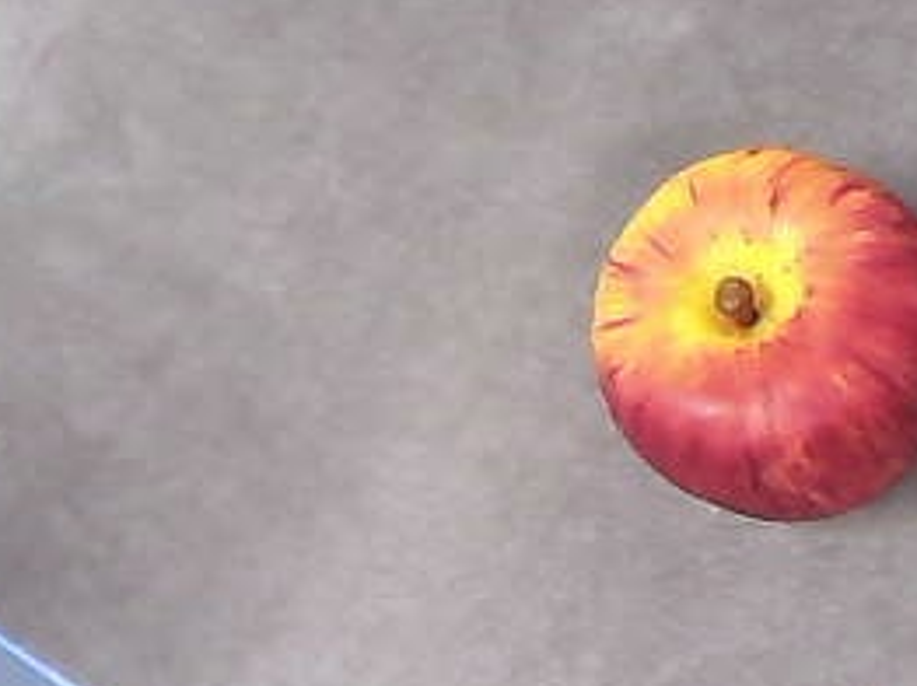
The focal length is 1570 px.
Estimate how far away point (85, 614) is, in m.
0.404
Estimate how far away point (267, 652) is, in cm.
38.1
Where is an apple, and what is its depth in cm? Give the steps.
Location: (778, 337)
Opposite edges: (777, 148), (777, 519)
Span in the image = 519 - 148 = 371 px
True span ≈ 7.1 cm
Distance from the camera = focal length · true span / span in the image = 1570 · 7.1 / 371 = 30.0 cm
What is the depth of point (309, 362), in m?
0.401
